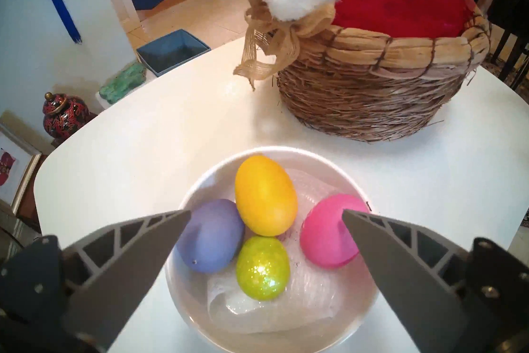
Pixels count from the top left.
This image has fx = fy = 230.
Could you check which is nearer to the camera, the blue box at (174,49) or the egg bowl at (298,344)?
the egg bowl
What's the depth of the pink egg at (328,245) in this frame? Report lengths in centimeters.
around 13.9 centimeters
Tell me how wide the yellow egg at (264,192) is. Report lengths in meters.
around 0.039 meters
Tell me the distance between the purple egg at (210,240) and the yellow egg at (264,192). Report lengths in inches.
around 1.7 inches
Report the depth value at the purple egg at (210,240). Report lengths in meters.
around 0.135 meters
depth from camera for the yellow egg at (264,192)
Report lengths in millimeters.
around 142 millimeters
